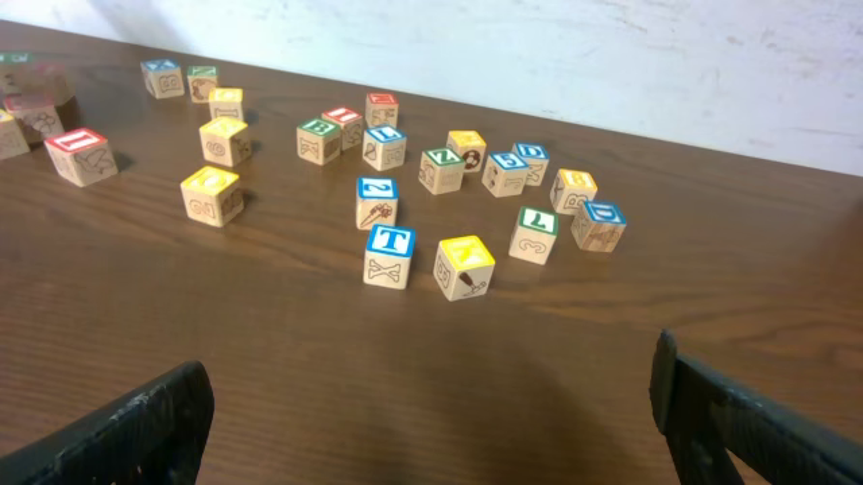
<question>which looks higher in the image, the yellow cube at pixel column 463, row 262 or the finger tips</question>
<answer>The yellow cube at pixel column 463, row 262</answer>
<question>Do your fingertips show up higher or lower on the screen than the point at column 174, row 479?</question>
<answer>Higher</answer>
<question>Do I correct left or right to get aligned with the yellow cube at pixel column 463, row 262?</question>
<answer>Right</answer>
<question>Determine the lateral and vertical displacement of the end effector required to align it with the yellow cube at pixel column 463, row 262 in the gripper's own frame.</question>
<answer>2.2 cm to the right and 5.9 cm down</answer>
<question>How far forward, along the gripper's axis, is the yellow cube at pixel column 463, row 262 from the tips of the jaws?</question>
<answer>18.1 cm</answer>
